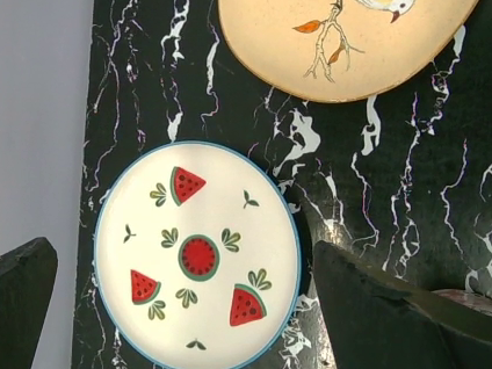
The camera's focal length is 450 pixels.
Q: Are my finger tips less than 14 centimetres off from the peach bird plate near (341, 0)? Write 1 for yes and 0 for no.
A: 0
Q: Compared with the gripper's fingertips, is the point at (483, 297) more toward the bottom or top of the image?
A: bottom
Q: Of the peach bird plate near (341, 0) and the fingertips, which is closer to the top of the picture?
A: the peach bird plate near (341, 0)
